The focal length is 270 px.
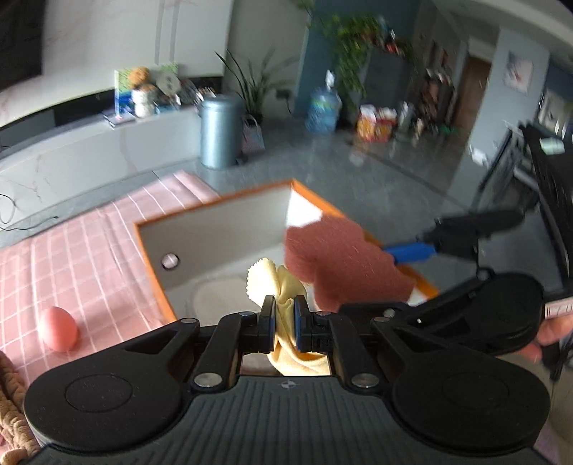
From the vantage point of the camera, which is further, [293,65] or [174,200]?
[293,65]

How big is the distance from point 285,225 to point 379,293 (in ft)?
0.706

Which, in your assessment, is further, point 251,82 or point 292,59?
point 292,59

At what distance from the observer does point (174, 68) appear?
1.244m

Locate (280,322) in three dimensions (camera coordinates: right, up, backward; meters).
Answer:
(-0.003, -0.038, -0.117)

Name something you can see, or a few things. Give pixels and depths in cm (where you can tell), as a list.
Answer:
- pink checked cloth (82, 250): 31.5 cm
- open orange-rimmed box (215, 229): 30.1 cm
- sponge (340, 258): 20.4 cm
- pink egg-shaped toy (59, 328)
- bunched yellow cloth (271, 282): 13.4 cm

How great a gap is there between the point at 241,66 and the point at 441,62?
12.115 ft

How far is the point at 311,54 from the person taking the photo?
1828 millimetres

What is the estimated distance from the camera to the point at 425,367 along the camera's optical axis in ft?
0.182

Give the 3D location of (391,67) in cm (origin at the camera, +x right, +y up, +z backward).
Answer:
(104.4, 170.3, -212.6)

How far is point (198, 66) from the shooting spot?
4.430ft

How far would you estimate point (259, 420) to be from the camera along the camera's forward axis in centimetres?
4.7

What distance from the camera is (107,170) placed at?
1.132m

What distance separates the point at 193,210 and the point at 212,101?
119.3 cm

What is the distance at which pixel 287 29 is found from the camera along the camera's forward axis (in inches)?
61.44

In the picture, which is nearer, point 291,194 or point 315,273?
point 315,273

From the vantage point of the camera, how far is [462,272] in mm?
1071

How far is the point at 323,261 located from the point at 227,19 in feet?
5.899
